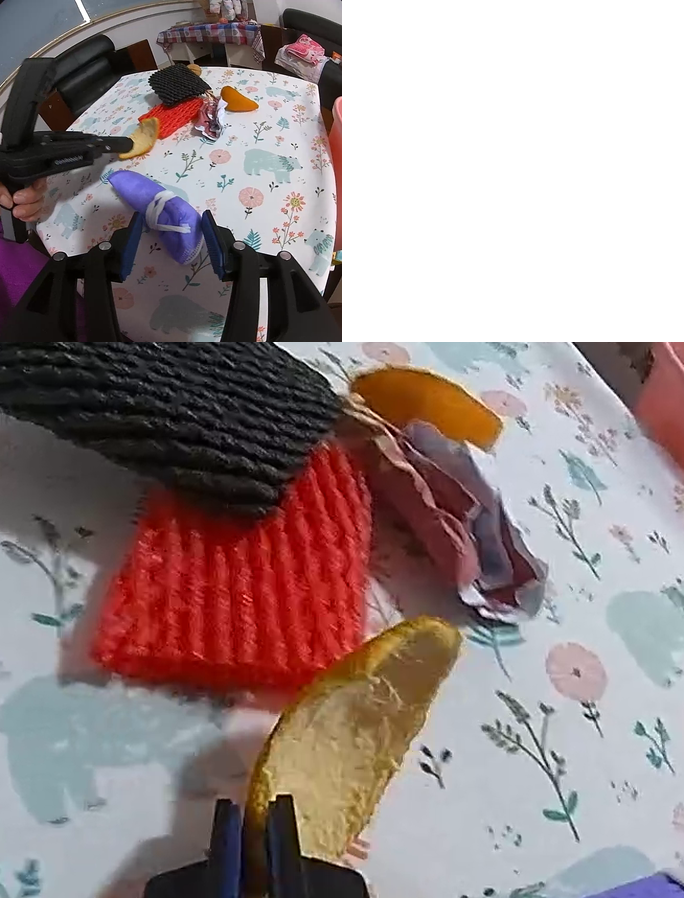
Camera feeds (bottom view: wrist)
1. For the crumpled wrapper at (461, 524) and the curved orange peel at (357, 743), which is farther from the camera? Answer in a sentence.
Of the crumpled wrapper at (461, 524) and the curved orange peel at (357, 743), the more distant from the viewpoint is the crumpled wrapper.
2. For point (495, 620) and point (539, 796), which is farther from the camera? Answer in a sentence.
Of point (495, 620) and point (539, 796), the more distant from the viewpoint is point (495, 620).
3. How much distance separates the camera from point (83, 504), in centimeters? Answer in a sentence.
Point (83, 504) appears at a camera distance of 17.7 centimetres.
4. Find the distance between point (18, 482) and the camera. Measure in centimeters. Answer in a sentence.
From the lens, point (18, 482) is about 17.6 centimetres away.
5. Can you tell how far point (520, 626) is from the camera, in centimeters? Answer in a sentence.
The camera's distance to point (520, 626) comes out to 19.3 centimetres.
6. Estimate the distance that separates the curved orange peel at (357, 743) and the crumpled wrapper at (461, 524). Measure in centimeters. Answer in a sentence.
Measured point to point, the curved orange peel at (357, 743) and the crumpled wrapper at (461, 524) are 8.2 centimetres apart.
